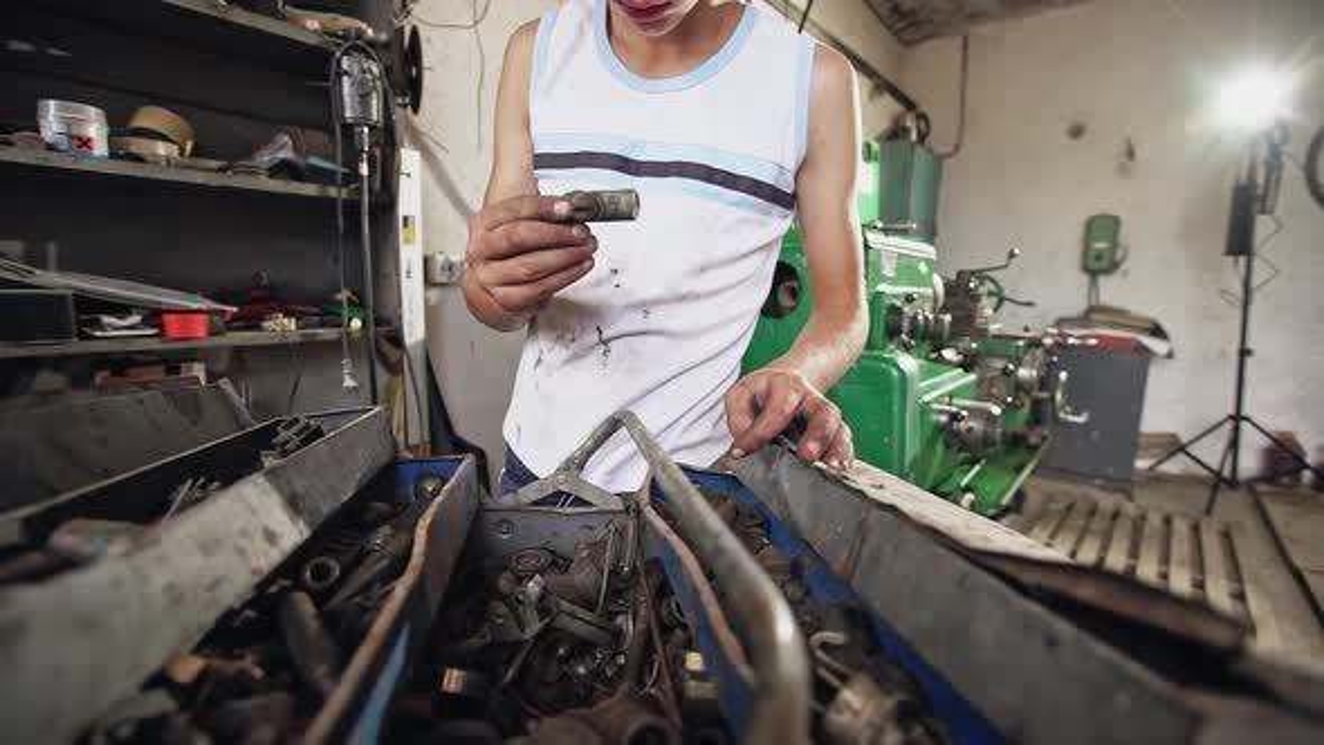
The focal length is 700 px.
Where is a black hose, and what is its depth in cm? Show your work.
Position in the image: (369, 279)
Edges: (364, 138), (373, 405)
Span in pixels = √((373 - 364)² + (405 - 138)²) = 267 px
True span ≈ 49.4 cm
Distance from the camera = focal length × true span / span in pixels = 700 × 49.4 / 267 = 129.5 cm
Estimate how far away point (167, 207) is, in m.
1.292
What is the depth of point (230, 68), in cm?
132.3
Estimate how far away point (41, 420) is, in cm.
65.2
